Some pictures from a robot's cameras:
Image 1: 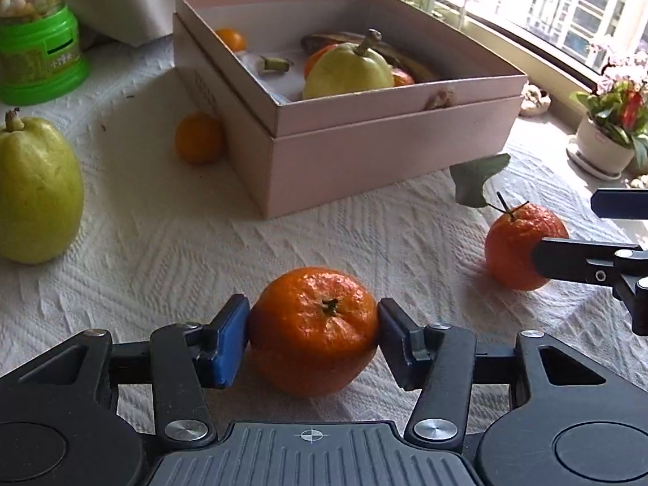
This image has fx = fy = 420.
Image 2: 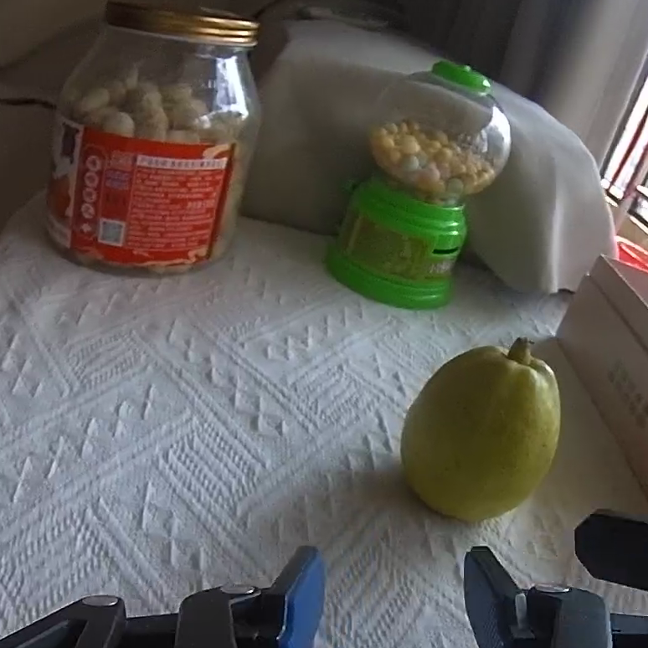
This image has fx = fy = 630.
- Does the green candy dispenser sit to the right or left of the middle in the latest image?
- Right
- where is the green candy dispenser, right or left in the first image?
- Left
